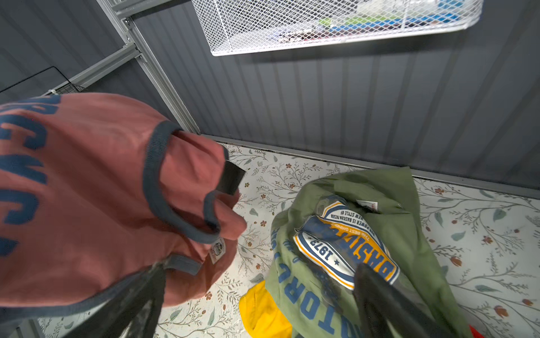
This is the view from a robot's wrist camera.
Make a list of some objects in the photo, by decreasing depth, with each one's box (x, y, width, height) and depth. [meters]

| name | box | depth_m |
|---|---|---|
| black wire basket | [0, 66, 90, 30] | 0.517 |
| white wire basket | [192, 0, 291, 56] | 0.348 |
| yellow cloth | [239, 281, 53, 57] | 0.293 |
| green shirt | [266, 168, 205, 170] | 0.241 |

